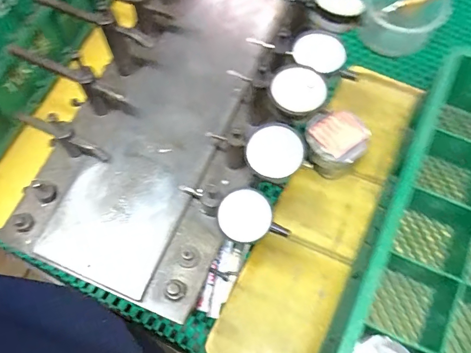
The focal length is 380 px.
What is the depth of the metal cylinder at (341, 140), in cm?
54.3
